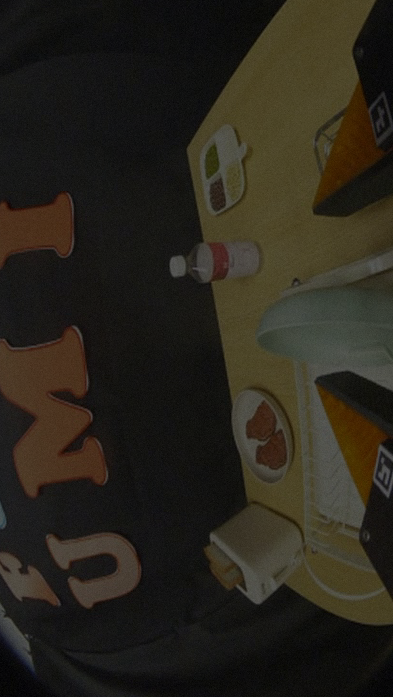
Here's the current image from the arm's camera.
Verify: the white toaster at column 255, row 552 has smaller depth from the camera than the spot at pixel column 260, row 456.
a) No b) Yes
b
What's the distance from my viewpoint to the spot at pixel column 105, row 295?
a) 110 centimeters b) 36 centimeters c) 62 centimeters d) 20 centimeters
c
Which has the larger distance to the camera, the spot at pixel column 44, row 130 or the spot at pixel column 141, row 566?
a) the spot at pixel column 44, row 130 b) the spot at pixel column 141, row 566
b
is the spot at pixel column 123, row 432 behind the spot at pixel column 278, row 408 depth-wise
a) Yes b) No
a
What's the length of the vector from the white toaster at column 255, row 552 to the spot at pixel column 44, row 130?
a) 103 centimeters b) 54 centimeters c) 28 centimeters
a
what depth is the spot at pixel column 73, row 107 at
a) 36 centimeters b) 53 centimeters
b
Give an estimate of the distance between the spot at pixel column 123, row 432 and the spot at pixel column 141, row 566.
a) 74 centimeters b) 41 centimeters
b
